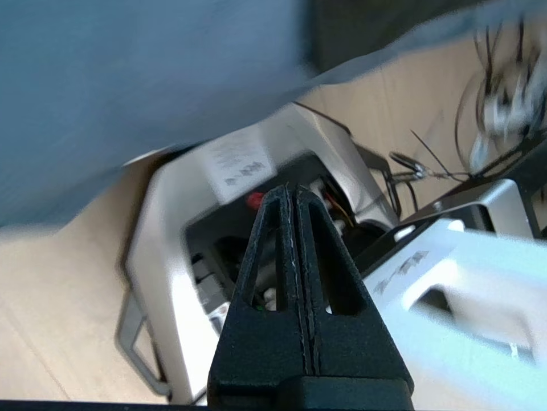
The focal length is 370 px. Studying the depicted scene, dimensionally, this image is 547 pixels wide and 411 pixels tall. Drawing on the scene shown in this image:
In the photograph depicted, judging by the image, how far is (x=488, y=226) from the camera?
0.41 meters

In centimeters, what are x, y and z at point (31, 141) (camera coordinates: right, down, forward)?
(-13.5, -3.5, 20.0)

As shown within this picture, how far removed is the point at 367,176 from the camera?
0.71 meters

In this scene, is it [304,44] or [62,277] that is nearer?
[304,44]

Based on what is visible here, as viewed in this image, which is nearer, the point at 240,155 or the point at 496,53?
the point at 240,155

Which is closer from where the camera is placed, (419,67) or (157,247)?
(157,247)

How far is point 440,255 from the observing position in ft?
1.18

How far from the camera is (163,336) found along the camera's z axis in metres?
0.57

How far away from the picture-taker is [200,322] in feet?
1.91

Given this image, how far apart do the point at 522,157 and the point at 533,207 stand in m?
0.06

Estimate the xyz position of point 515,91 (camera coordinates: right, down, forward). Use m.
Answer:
(0.822, -0.386, 1.291)

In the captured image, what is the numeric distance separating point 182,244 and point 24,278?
35.0cm

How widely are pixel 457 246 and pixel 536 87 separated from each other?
1.30 metres

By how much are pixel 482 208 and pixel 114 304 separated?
695mm

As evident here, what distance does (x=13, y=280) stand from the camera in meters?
0.66

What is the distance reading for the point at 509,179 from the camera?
1.389 ft

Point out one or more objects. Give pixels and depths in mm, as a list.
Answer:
- white rectangular paper sticker [239,162]: 602 mm

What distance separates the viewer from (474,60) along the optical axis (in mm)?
1191
